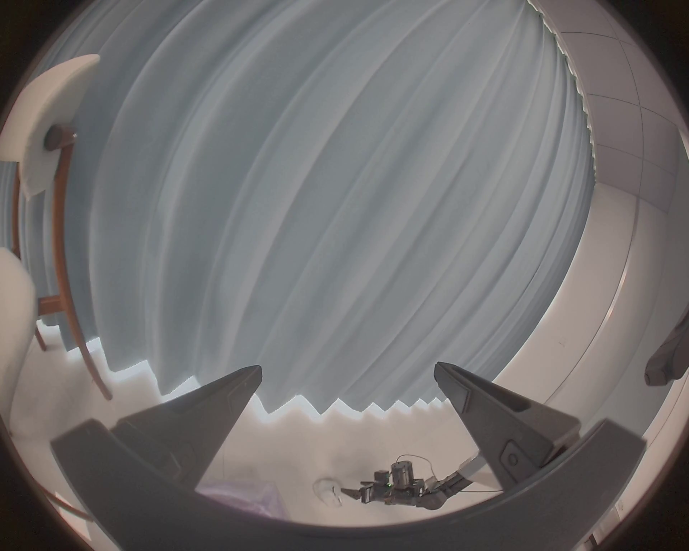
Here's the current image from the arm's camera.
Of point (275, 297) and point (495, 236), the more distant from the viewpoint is point (495, 236).
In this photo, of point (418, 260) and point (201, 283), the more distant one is point (418, 260).
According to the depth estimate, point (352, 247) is 39.7cm from the camera.
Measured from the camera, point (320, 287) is 44.5cm away.
